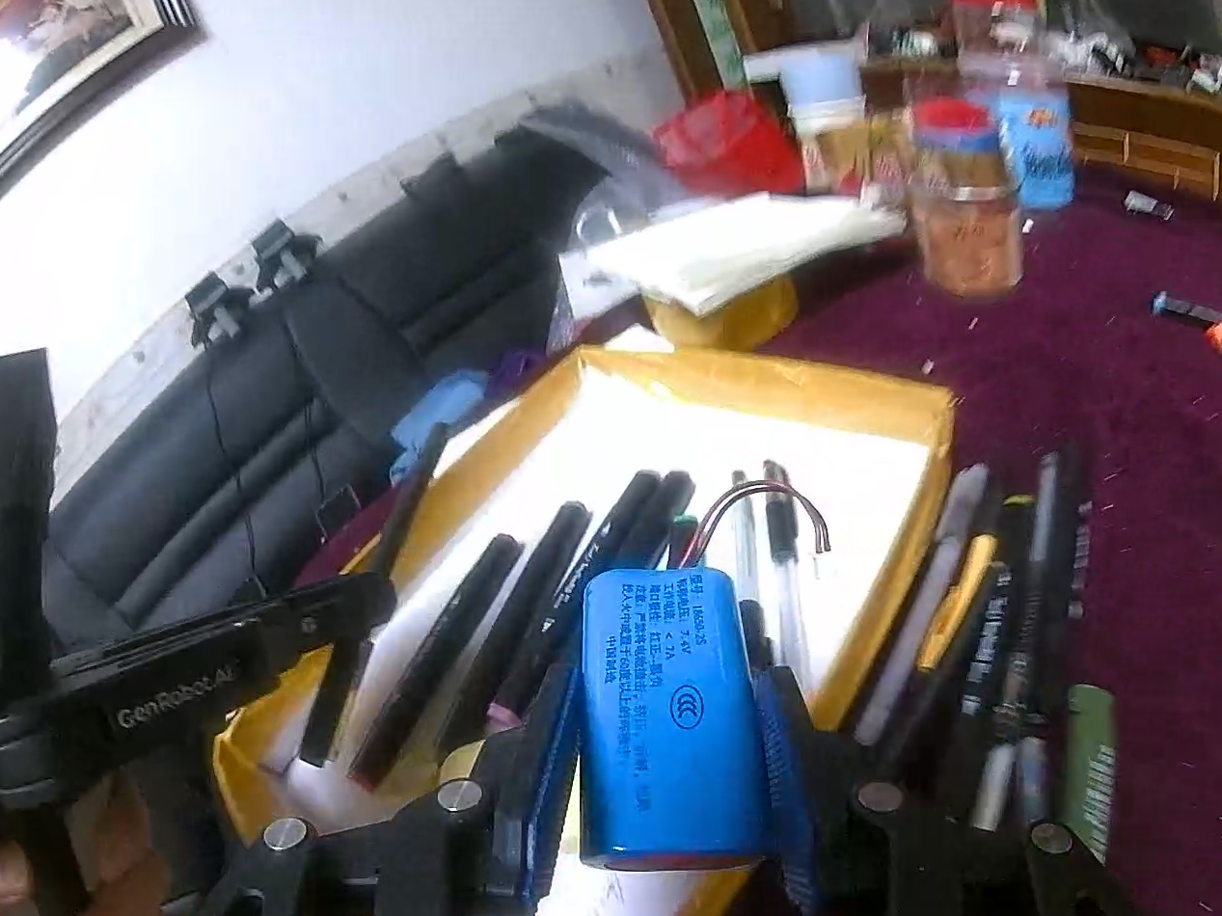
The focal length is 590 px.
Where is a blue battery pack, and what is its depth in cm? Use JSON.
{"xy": [676, 794], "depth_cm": 9.8}
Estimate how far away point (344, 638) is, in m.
0.18
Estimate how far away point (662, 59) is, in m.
1.40
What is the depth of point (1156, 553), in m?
0.18
